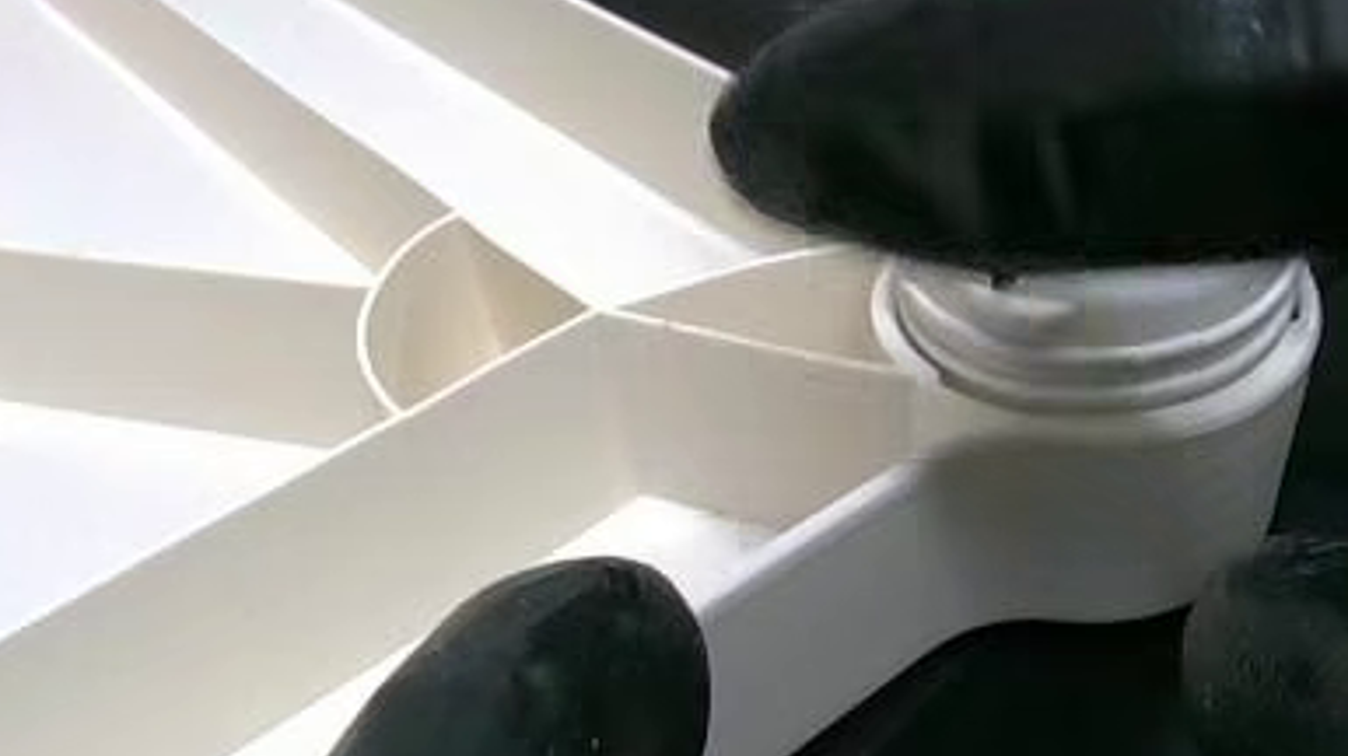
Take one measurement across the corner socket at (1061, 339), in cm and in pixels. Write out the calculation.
Actual span ≈ 4.5 cm
Edge pixels: (884, 339), (1283, 339)
Apparent span = 1283 - 884 = 399 px
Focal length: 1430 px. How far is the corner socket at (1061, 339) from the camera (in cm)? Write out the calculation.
Depth = focal length × actual span / apparent span = 1430 × 4.5 / 399 = 16.1 cm
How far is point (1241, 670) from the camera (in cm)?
9.1
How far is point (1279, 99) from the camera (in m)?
0.094
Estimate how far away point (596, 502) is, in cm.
19.0
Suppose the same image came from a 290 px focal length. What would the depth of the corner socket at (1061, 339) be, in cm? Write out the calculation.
Depth = focal length × actual span / apparent span = 290 × 4.5 / 399 = 3.3 cm
